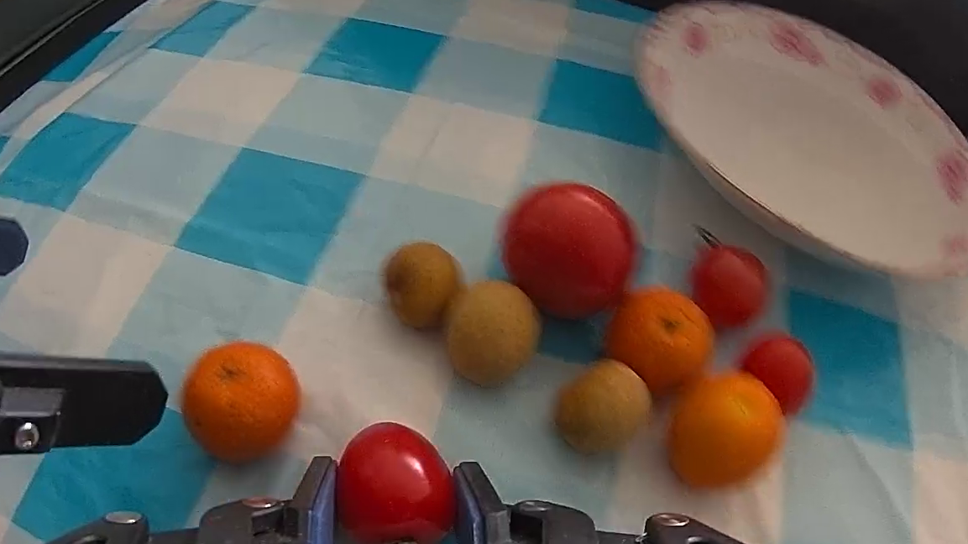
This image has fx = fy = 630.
Operator: From where this photo was taken, how far away is the empty white plate at pixel (x=807, y=140)? Report lengths in centimetres. A rough figure will do. Number only.
Robot: 23
Operator: Tell me the width of the small red tomato at pixel (x=395, y=486) in the real world. Report lengths in centimetres. A rough figure will do. Number only.
Robot: 3
Operator: So how far is the empty white plate at pixel (x=807, y=140) from the blue-and-white checked cloth at pixel (x=253, y=184)? Report lengths in centimetres. A rough figure will do. Number only.
Robot: 24
